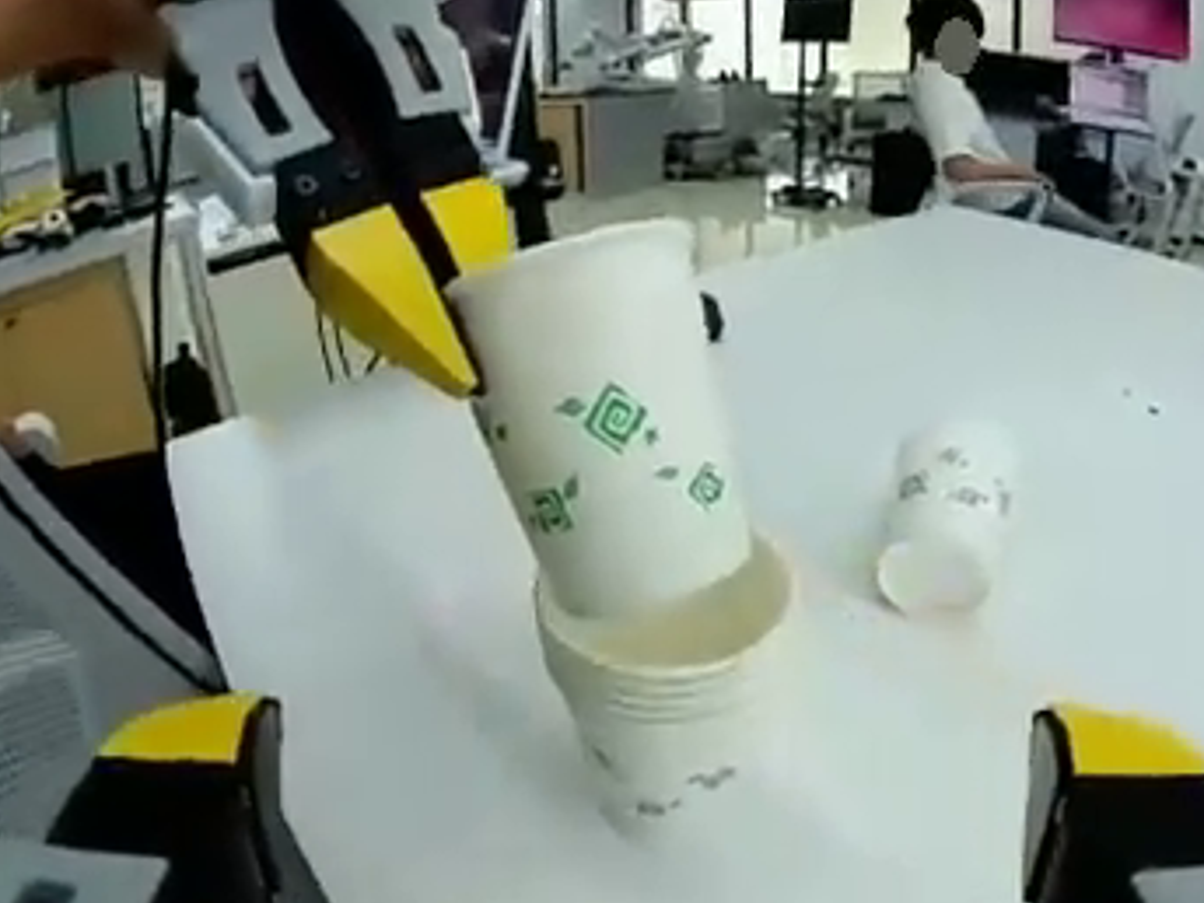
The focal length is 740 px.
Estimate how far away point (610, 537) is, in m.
0.167
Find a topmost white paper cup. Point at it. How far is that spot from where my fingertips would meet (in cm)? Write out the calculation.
Where the fingertips would meet: at (711, 658), depth: about 12.8 cm
Topmost white paper cup: at (596, 404), depth: about 15.9 cm
Ahead = object depth - fingertip depth = 15.9 - 12.8 = 3.1 cm
Right of the fingertips: about -2.3 cm
Down from the fingertips: about -4.5 cm
Total distance = sqrt(ahead^2 + right^2 + down^2) = sqrt(3.1^2 + (-2.3)^2 + (-4.5)^2) = 5.9 cm
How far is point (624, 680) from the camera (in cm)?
17.5
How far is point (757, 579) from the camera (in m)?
0.183
